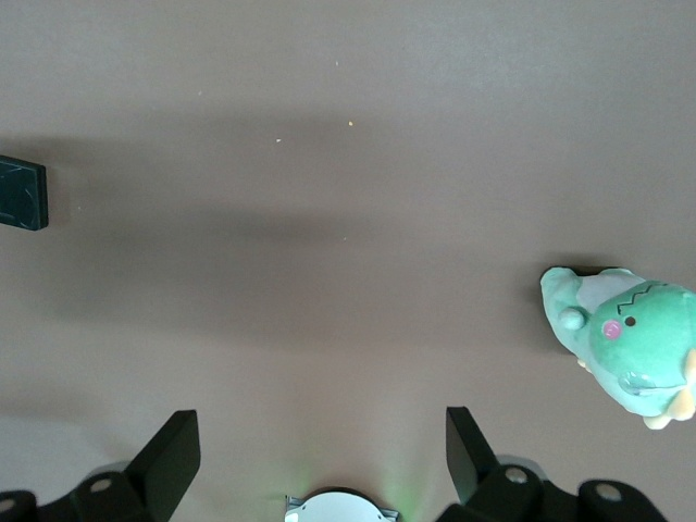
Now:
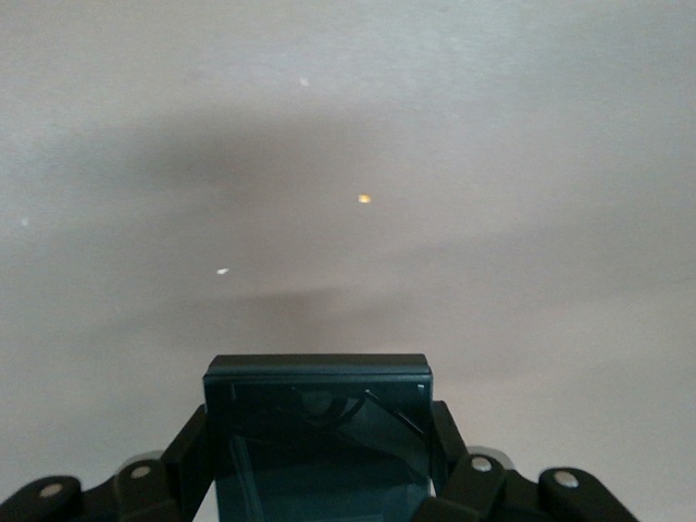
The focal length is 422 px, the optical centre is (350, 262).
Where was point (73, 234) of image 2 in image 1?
[222, 102]
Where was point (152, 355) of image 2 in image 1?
[238, 171]
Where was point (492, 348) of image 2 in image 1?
[399, 216]
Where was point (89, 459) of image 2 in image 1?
[190, 219]
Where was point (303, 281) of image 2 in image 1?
[317, 154]
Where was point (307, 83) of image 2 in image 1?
[342, 62]
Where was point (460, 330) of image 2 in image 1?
[385, 201]
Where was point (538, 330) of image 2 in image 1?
[424, 213]
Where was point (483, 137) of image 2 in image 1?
[414, 107]
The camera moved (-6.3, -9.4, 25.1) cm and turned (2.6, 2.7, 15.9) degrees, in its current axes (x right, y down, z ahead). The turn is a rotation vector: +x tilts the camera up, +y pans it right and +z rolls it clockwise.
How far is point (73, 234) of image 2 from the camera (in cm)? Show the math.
Same point in image 1: (222, 102)
Lens distortion: small
Without the rotation = (222, 102) rotated by (-2.6, -2.7, -15.9) degrees = (165, 164)
Disparity in x = 165 - 73 = 92 px
Pixels from centre = 165 - 350 = -185 px
Depth = (focal length * move right - pixels from centre * move ahead) / disparity = (422 * (-6.3) - (-185) * 25.1) / 92 = (-2658.6 - (-4643.5)) / 92 = 1984.9 / 92 = 21.6 cm
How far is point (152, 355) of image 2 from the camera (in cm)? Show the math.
Same point in image 1: (238, 171)
Lens distortion: small
Without the rotation = (238, 171) rotated by (-2.6, -2.7, -15.9) degrees = (199, 226)
Disparity in y = 226 - 355 = -129 px
Pixels from centre = 226 - 262 = -36 px
Depth = (focal length * move down - pixels from centre * move ahead) / disparity = (422 * (-9.4) - (-36) * 25.1) / (-129) = (-3966.8 - (-903.6)) / (-129) = -3063.2 / (-129) = 23.7 cm
